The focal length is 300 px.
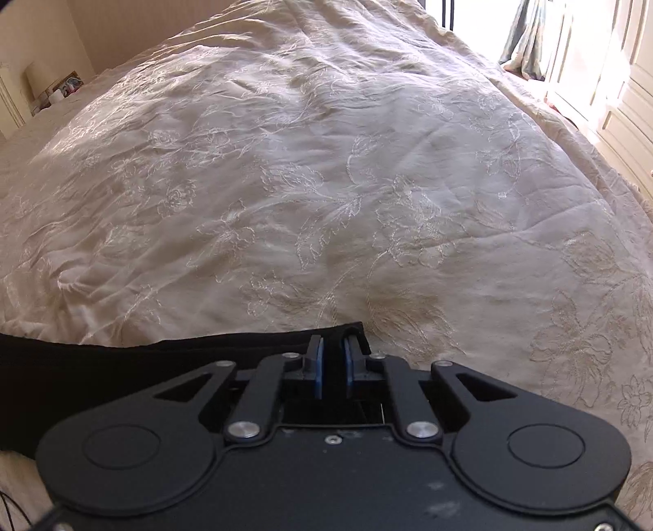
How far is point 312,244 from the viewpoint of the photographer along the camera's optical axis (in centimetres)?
23.7

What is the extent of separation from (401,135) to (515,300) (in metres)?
0.212

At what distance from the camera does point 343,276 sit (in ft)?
0.722

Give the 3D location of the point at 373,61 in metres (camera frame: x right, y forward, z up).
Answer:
(0.068, 0.457, 0.374)

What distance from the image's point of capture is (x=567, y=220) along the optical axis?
0.212m

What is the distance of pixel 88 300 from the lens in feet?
0.784

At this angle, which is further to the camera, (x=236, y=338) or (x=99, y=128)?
(x=99, y=128)

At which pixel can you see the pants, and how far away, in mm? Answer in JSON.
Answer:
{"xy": [121, 367], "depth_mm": 160}

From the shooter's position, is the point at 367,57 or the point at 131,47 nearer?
the point at 367,57

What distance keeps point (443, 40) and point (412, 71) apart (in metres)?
0.354

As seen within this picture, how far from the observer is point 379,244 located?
0.749 feet

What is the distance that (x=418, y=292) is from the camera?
20.5 cm

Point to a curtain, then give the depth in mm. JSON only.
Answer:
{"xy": [527, 45], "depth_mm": 1502}

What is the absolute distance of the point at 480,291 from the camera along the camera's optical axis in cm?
19.7

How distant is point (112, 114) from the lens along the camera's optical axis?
541 mm

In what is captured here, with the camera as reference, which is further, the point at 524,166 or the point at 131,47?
the point at 131,47

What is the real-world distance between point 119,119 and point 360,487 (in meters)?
0.759

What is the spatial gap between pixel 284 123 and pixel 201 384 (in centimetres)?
34.8

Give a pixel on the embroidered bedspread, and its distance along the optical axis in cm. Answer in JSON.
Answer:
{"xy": [326, 183], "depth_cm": 27.3}

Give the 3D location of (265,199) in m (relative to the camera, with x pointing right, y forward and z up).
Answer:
(-0.064, 0.266, 0.063)
